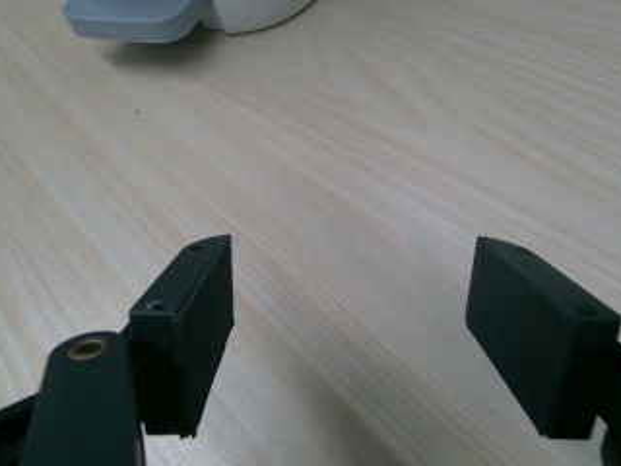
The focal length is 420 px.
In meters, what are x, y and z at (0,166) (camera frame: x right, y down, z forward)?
(-0.146, -0.032, 0.197)

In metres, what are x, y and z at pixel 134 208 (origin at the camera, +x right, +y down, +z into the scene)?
(-0.073, -0.010, 0.175)

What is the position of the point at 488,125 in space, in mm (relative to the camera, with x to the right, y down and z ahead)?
(74, -45, 176)

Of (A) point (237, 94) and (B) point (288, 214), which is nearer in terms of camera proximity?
(B) point (288, 214)

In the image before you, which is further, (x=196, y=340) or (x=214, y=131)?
(x=214, y=131)

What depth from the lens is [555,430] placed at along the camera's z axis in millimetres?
71

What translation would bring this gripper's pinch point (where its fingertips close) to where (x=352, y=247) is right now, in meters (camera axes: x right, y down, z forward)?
(0.007, -0.001, 0.042)

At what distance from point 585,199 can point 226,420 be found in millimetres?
146

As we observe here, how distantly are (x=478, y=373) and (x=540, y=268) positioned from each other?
5.9 cm

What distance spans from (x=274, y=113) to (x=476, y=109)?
89 millimetres

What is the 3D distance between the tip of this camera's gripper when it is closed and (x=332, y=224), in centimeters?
4.9

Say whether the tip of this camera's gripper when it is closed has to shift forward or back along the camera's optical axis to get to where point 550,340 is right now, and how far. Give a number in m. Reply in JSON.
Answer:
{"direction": "back", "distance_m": 0.041}

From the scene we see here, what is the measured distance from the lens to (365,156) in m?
0.175

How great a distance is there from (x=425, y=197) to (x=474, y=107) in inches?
2.07

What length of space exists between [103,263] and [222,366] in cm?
6.6

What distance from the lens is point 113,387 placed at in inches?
2.28

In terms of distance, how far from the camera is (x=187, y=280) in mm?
78

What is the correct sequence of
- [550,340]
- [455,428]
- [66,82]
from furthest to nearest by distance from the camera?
[66,82]
[455,428]
[550,340]

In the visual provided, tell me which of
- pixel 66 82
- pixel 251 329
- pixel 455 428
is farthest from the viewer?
pixel 66 82

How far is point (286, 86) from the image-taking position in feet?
0.666

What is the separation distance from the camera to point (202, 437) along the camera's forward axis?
12.6 centimetres

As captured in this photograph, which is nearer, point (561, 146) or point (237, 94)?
point (561, 146)

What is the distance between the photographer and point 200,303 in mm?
77

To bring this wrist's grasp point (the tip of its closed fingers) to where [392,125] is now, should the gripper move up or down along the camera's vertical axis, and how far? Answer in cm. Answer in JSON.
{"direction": "up", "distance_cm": 5.3}

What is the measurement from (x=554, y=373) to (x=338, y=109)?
0.147 meters

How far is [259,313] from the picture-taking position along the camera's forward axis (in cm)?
14.5

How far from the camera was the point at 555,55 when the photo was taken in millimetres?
193
